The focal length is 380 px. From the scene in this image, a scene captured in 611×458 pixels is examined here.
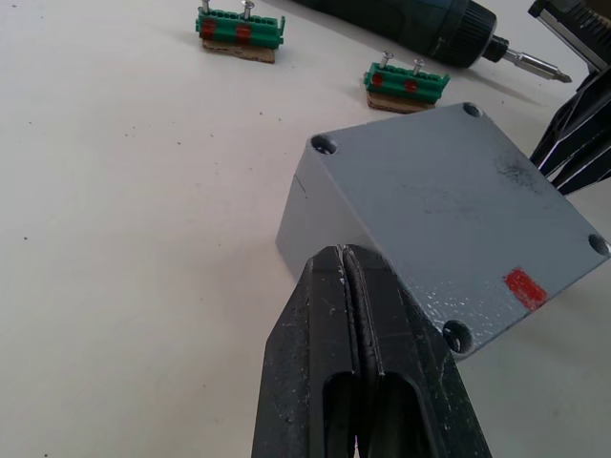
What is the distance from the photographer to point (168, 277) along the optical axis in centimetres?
13.3

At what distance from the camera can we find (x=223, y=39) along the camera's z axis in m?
0.21

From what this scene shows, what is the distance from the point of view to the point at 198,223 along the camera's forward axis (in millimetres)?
148

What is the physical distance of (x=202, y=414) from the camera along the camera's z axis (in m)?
0.11

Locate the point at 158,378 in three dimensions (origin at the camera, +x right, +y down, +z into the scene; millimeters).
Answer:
(-46, 47, 115)

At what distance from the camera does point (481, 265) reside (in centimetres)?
10.0

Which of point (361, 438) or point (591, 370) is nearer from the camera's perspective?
point (361, 438)

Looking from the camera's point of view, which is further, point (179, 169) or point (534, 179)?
point (179, 169)

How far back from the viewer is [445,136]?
12.7 cm

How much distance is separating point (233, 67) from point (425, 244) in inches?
6.20

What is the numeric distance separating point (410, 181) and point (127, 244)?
0.329 feet

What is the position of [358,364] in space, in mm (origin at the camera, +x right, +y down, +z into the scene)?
(9, 22, 61)

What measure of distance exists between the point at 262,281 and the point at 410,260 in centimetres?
6.4

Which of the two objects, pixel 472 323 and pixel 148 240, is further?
pixel 148 240

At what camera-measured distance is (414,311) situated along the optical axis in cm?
7.4

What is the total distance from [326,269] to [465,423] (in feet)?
0.13

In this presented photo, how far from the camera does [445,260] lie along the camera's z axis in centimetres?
9.8

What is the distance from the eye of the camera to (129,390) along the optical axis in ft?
0.37

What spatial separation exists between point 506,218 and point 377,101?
0.411 feet

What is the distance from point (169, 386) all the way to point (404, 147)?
104 millimetres

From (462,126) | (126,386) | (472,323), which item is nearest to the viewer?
(472,323)

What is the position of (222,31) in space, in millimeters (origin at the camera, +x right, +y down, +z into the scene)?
(-45, -105, 202)

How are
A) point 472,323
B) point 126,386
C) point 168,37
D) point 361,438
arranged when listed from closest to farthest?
1. point 361,438
2. point 472,323
3. point 126,386
4. point 168,37
